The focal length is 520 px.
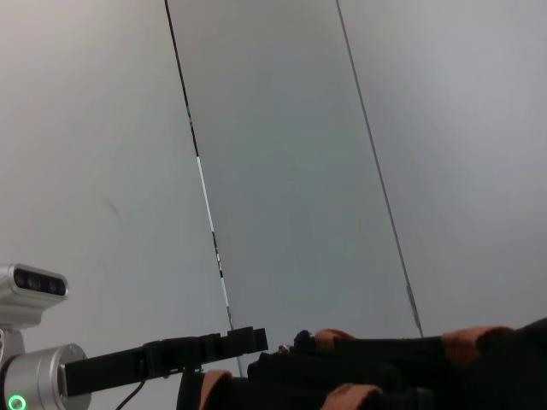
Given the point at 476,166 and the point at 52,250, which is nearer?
the point at 476,166

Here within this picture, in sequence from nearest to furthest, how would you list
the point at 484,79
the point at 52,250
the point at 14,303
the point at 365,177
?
the point at 14,303 < the point at 484,79 < the point at 365,177 < the point at 52,250

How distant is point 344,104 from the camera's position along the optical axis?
717mm

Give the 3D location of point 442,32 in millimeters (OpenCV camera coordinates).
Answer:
(186, -199, 597)

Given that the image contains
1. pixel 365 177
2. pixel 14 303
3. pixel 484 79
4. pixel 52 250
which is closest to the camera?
pixel 14 303

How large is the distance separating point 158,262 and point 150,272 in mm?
22

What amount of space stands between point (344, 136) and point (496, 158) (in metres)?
0.22

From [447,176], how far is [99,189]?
574 millimetres

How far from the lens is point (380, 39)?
66.2cm

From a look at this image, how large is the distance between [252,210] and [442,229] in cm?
36.6

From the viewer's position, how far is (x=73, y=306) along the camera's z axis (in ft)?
2.69

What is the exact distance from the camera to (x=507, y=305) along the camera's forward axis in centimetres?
55.5

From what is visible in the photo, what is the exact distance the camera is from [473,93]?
1.893 ft

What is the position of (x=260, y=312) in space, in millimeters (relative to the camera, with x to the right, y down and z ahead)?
(-33, 182, 889)

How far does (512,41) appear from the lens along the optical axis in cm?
54.0

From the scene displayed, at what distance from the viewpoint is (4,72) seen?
0.85m

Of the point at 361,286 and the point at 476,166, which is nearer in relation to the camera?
the point at 476,166

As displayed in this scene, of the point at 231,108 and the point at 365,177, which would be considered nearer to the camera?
the point at 365,177

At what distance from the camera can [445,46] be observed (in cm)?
59.5

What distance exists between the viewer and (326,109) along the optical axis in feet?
2.44

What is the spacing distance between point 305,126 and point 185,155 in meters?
0.31

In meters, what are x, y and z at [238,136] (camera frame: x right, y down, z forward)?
(-0.073, -0.124, 0.910)

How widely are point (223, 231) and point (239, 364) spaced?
239mm
